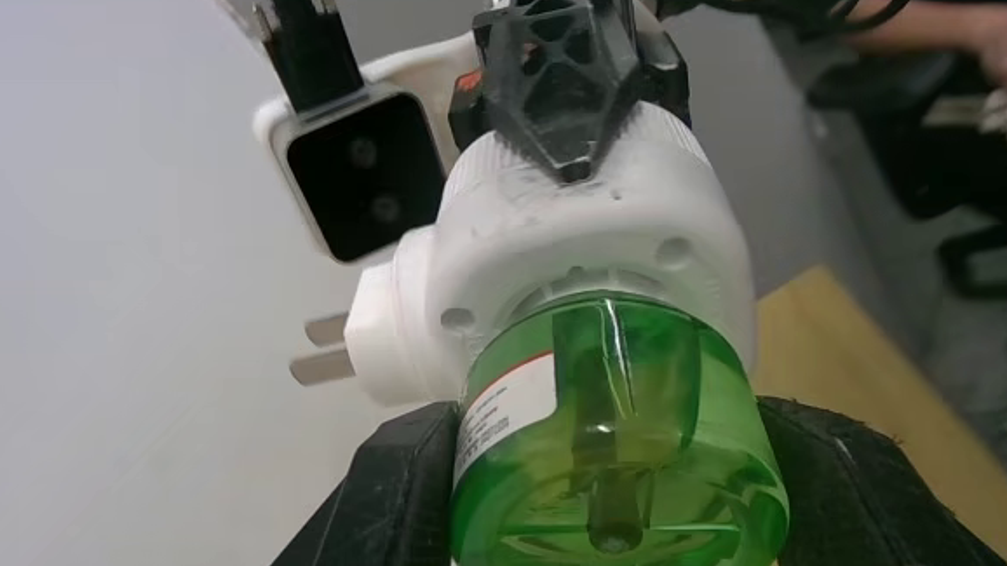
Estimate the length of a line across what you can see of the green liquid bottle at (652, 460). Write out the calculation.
True size: about 3.7 cm
Edges: (457, 460), (774, 460)
Apparent size = 774 - 457 = 317 px
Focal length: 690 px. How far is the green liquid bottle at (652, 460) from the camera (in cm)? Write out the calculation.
Depth = focal length * true size / apparent size = 690 * 3.7 / 317 = 8.1 cm
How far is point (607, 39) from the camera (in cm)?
11.8
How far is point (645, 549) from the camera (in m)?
0.09
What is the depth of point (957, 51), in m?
0.86
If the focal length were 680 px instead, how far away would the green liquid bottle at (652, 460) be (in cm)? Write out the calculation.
Depth = focal length * true size / apparent size = 680 * 3.7 / 317 = 7.9 cm
